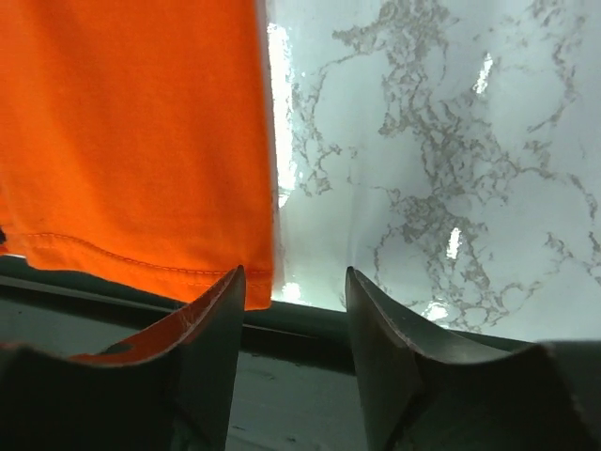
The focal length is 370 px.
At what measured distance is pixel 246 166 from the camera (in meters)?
0.14

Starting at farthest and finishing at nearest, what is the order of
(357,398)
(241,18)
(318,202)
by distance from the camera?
(357,398)
(318,202)
(241,18)

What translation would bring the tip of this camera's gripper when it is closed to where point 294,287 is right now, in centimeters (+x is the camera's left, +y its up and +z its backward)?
(0.0, -0.7, -2.0)

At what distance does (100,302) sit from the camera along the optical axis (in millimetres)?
224

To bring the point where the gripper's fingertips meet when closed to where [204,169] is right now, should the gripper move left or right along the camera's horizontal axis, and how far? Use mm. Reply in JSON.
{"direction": "left", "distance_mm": 36}

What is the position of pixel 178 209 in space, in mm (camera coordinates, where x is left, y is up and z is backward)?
(52, 7, -160)

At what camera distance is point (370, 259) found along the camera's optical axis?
151 millimetres

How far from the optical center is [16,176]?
18.0cm

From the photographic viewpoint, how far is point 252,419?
218 millimetres

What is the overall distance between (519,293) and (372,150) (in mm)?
79

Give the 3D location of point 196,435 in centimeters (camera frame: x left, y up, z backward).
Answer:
(2.2, -4.6, -8.0)

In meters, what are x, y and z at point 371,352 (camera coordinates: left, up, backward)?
(-0.020, -0.034, -0.098)

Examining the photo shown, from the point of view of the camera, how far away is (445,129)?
0.12 m

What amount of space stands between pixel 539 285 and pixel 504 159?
51 mm

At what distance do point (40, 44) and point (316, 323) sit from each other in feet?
0.54

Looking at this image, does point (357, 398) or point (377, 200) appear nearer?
point (377, 200)

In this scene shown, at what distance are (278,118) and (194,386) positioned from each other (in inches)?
3.75

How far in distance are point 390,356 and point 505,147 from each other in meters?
0.08

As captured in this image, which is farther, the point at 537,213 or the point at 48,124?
the point at 48,124

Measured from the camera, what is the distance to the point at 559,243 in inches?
4.97

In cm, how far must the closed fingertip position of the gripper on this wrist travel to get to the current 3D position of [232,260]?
3.3

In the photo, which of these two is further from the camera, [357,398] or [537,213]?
[357,398]

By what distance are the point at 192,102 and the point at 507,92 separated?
108 mm

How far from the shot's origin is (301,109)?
13.2 cm

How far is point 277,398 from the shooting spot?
204mm

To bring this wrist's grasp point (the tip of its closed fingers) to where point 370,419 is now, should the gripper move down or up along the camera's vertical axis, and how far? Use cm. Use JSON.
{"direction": "down", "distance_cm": 3.3}

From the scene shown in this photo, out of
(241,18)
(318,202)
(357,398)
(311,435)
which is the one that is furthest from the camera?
(311,435)
